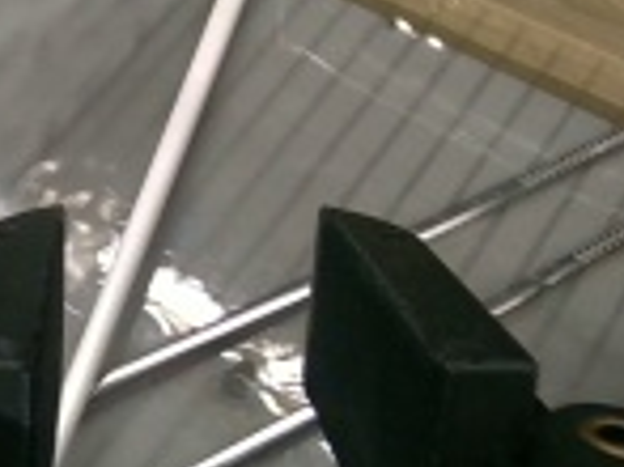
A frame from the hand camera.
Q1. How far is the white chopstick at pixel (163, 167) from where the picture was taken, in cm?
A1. Around 22.2 cm.

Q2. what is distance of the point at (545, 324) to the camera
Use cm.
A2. The camera is 21.1 cm from the point at (545, 324).

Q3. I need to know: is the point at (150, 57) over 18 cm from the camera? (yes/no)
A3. yes

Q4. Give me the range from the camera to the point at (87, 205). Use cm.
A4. The camera is 22.0 cm from the point at (87, 205).

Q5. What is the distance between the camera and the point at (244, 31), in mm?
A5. The point at (244, 31) sits about 244 mm away.

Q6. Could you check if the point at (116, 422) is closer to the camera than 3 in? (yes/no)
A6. no

